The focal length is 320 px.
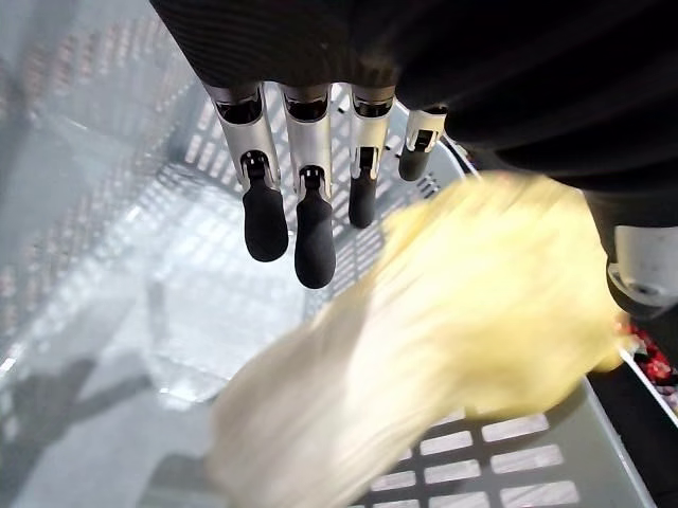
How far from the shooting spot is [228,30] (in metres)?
0.071

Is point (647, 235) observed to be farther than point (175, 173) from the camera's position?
No

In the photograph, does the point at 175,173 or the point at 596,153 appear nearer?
the point at 596,153

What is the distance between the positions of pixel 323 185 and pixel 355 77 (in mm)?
48

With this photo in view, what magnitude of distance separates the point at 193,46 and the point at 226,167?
0.300 metres

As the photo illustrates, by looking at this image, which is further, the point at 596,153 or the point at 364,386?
the point at 364,386

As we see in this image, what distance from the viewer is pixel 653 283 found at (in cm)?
8.9

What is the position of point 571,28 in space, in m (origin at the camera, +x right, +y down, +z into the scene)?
(0.030, -0.032, 0.043)

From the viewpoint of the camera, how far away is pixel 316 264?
12.6 cm

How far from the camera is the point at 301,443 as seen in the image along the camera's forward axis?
0.155m

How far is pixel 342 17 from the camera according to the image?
65 mm

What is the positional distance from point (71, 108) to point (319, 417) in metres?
0.203

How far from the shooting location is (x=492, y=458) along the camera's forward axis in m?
0.173

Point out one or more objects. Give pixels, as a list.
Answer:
- cabbage [445, 350]

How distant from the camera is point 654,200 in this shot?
0.229 feet

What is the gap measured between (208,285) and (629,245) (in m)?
0.309

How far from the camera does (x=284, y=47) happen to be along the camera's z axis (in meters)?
0.076

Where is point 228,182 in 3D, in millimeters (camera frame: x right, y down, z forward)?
(-139, -94, 371)
